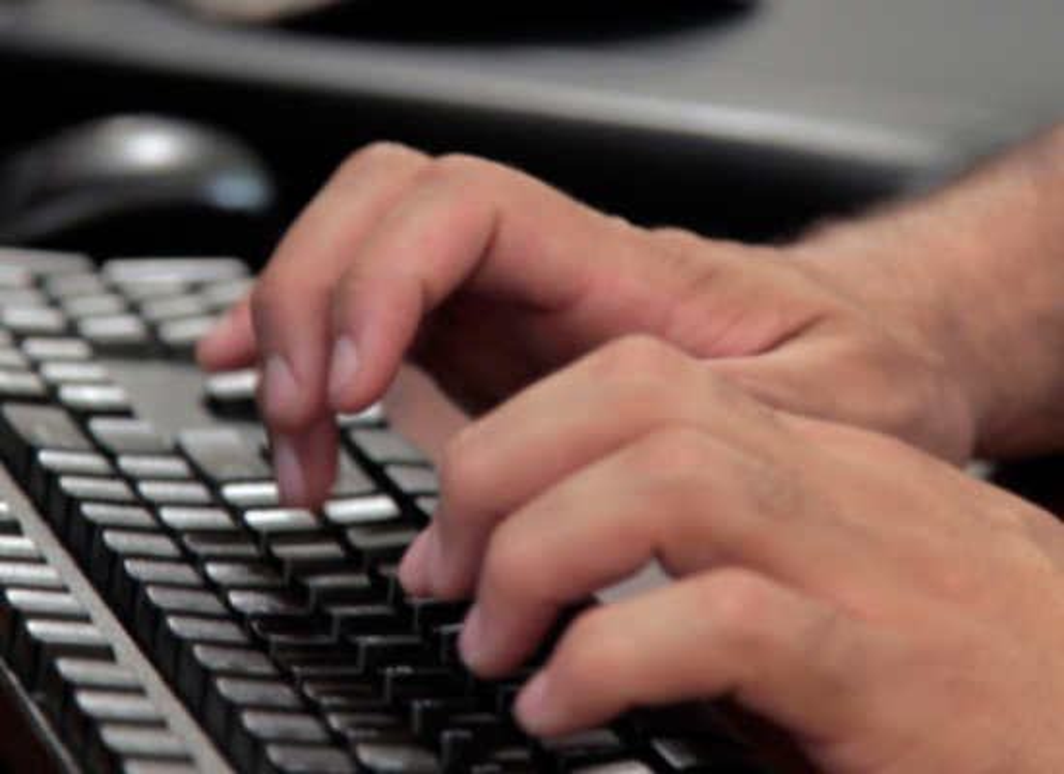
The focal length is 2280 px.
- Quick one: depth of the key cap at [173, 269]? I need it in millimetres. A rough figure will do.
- about 534 mm
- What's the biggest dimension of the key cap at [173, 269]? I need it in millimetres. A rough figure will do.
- about 34 mm
